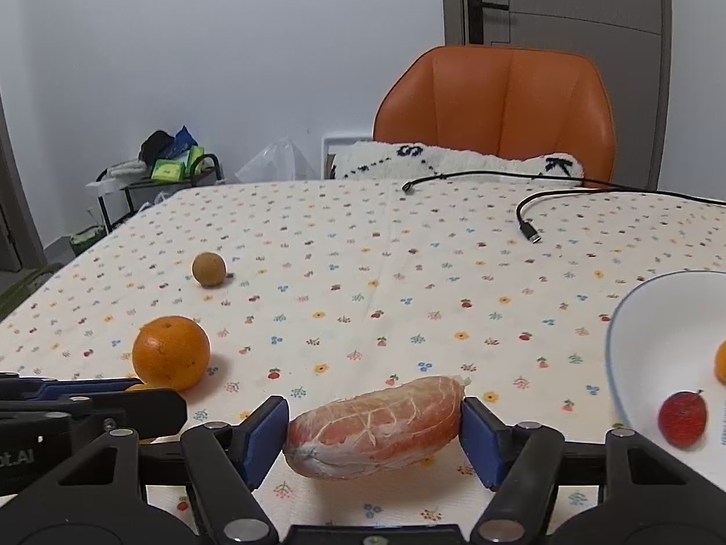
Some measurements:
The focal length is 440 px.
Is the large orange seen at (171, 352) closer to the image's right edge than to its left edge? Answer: no
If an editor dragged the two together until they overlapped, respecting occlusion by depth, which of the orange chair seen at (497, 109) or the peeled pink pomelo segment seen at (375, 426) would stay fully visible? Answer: the peeled pink pomelo segment
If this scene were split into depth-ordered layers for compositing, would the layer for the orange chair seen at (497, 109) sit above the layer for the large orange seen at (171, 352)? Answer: no
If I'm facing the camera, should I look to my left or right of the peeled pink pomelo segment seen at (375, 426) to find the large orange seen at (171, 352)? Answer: right
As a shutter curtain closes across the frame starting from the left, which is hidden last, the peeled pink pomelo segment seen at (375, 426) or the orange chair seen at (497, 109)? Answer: the orange chair
